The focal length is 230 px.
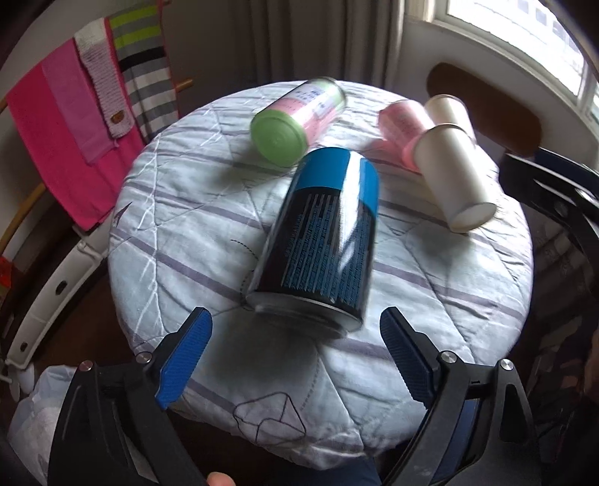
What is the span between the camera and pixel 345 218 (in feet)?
0.37

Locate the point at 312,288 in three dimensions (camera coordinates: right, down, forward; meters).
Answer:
(0.007, 0.017, 0.094)

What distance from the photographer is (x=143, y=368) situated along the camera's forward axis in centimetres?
6.0

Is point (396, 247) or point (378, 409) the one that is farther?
point (396, 247)

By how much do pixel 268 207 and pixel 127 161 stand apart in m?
0.92

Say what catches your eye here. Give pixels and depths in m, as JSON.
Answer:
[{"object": "pink cup", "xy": [403, 129], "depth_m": 0.200}, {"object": "green-lidded canister", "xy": [296, 120], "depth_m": 0.181}, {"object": "quilt-covered tabletop", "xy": [180, 224], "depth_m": 0.188}, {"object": "black-and-blue can", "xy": [318, 239], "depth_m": 0.106}]

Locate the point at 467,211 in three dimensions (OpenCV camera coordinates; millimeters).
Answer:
(137, -28, 143)

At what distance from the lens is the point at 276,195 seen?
204mm

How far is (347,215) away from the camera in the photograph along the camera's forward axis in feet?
0.38

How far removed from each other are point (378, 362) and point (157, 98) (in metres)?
1.05

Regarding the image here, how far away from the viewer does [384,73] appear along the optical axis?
2.017 feet

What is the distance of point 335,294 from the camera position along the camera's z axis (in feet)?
0.31

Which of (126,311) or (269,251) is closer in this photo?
(269,251)

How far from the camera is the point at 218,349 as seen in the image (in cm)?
13.2

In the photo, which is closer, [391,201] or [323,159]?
[323,159]

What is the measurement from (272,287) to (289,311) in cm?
1.6

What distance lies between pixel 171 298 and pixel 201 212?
0.08m

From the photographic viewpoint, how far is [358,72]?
663 mm
